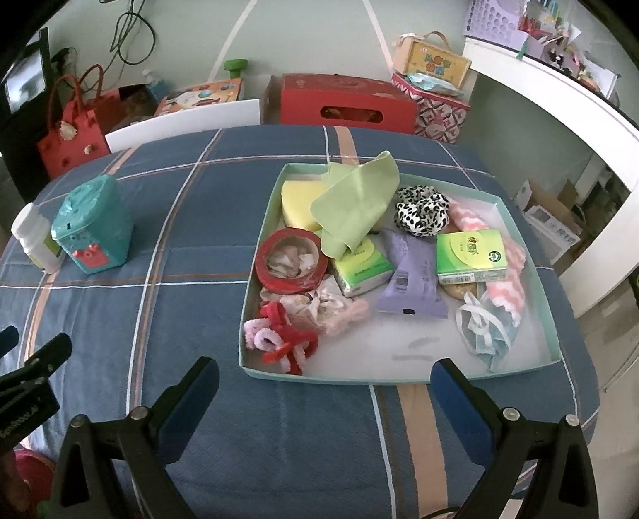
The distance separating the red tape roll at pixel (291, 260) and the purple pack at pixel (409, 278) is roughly 9.6 centimetres.
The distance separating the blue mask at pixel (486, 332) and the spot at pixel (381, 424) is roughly 11.1 centimetres.
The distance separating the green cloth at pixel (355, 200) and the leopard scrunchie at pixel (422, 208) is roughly 7.0 centimetres.
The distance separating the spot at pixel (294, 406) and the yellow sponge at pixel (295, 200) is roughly 18.1 centimetres.
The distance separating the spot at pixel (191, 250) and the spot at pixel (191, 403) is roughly 19.7 centimetres.
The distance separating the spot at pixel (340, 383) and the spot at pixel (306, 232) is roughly 12.0 centimetres.
